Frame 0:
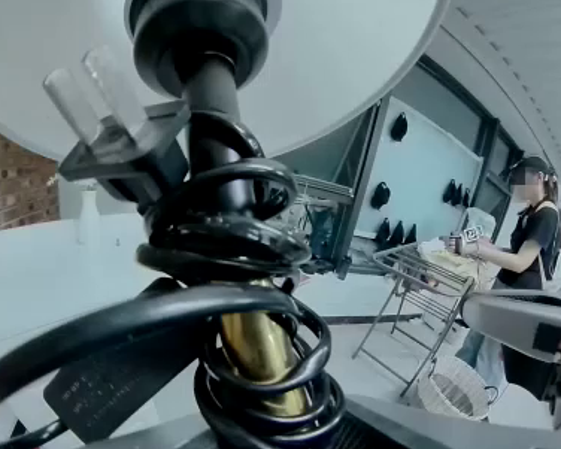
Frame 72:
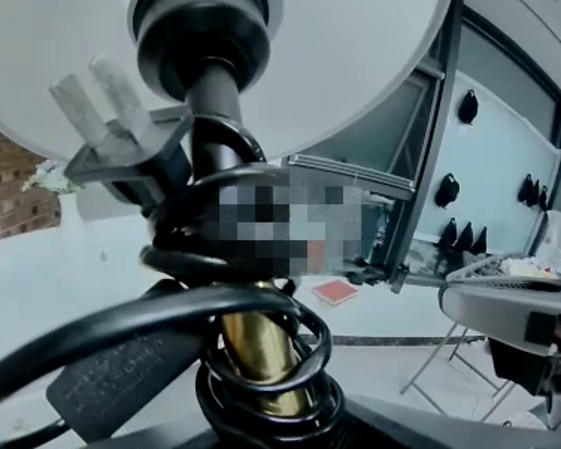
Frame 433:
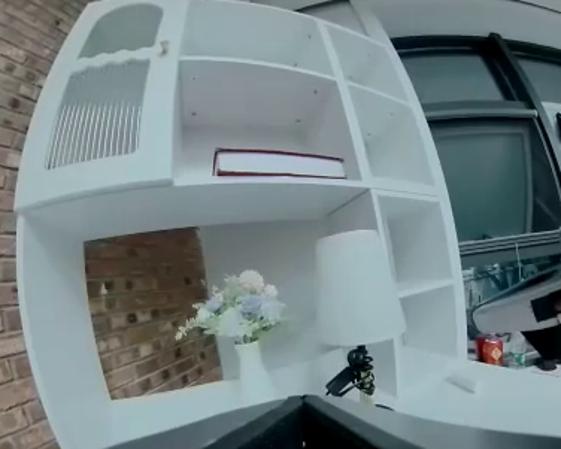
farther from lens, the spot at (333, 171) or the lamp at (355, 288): spot at (333, 171)
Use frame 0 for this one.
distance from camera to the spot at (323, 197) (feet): 5.9
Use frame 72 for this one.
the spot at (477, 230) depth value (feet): 5.1
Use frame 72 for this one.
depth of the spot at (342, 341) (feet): 4.4
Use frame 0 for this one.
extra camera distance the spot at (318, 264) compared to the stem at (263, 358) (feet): 6.1
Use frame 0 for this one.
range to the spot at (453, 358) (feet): 3.0
